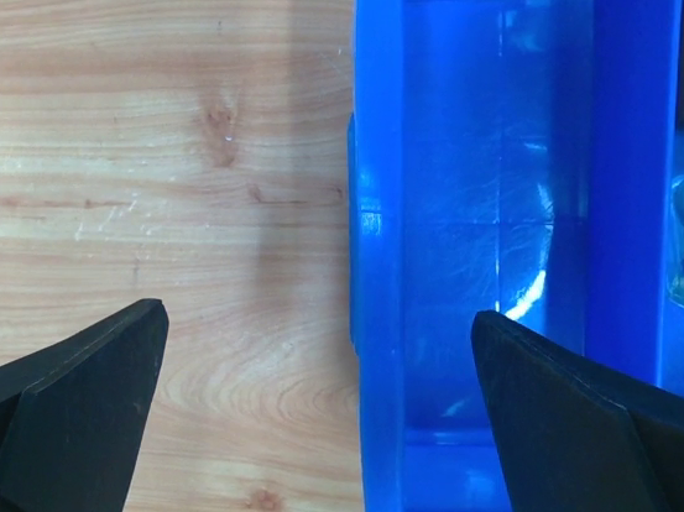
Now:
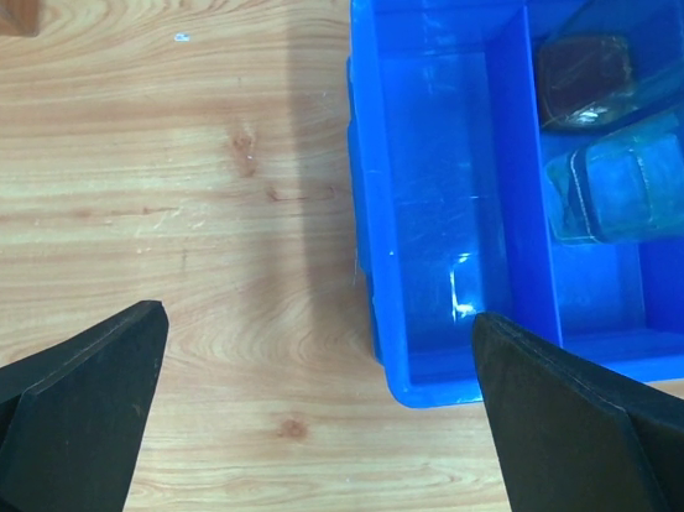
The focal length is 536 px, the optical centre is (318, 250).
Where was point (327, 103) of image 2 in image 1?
[343, 64]
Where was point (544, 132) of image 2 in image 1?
[680, 128]
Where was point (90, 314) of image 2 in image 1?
[19, 331]
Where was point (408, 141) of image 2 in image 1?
[458, 129]
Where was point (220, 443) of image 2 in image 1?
[174, 506]
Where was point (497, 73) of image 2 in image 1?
[612, 31]
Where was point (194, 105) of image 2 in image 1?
[156, 59]
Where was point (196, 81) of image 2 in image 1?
[159, 23]
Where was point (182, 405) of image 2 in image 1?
hidden
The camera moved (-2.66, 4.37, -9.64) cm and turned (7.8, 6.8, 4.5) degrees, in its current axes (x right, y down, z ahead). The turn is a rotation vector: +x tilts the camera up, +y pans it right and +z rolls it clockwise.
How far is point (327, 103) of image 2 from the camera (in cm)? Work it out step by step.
Match in image 1: (343, 64)
Lens distortion: small
Corrected for the turn = (343, 64) rotated by (-7.8, -6.8, -4.5) degrees = (268, 143)
Parallax in x = 268 - 327 = -59 px
Pixels from centre = 268 - 318 = -50 px
Depth = (focal length * move right - pixels from centre * move ahead) / parallax = (536 * (-2.66) - (-50) * (-9.64)) / (-59) = (-1425.76 - 482) / (-59) = -1907.76 / (-59) = 32.3 cm
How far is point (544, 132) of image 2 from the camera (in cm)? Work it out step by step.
Match in image 1: (680, 128)
Lens distortion: small
Corrected for the turn = (680, 128) rotated by (-7.8, -6.8, -4.5) degrees = (580, 185)
Parallax in y = 185 - 132 = 53 px
Pixels from centre = 185 - 250 = -65 px
Depth = (focal length * move down - pixels from centre * move ahead) / parallax = (536 * 4.37 - (-65) * (-9.64)) / 53 = (2342.32 - 626.6) / 53 = 1715.72 / 53 = 32.4 cm
